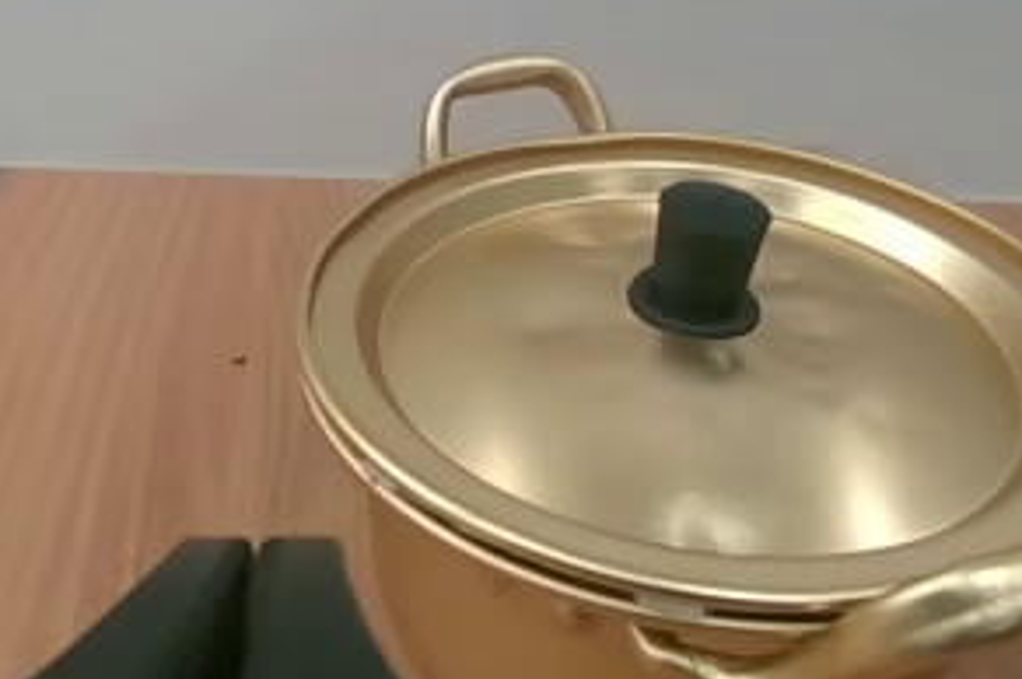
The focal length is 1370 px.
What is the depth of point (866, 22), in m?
0.462
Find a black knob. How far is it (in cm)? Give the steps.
Pixel: (712, 225)
Endpoints: (690, 333), (711, 184)
Span in pixels = √((711 − 690)² + (333 − 184)²) = 150 px
Actual span ≈ 3.0 cm
Distance = focal length × actual span ÷ span in pixels = 1370 × 3.0 ÷ 150 = 27.4 cm
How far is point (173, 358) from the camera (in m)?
0.395
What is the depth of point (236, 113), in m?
0.482
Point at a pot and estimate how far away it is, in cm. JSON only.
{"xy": [726, 435], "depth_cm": 25.3}
